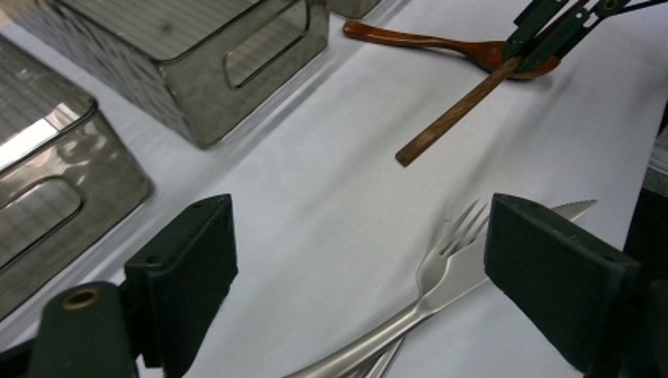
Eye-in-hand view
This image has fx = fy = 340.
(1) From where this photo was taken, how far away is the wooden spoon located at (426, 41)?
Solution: Approximately 296 millimeters.
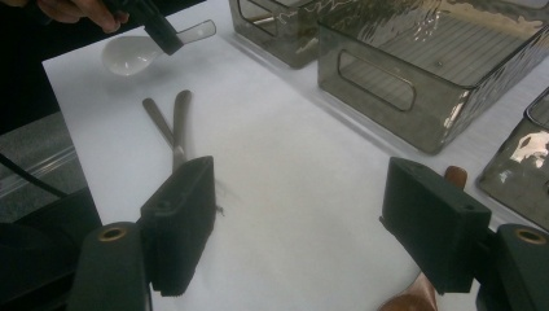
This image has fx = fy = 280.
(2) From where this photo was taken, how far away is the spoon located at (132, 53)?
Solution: Approximately 359 millimeters.
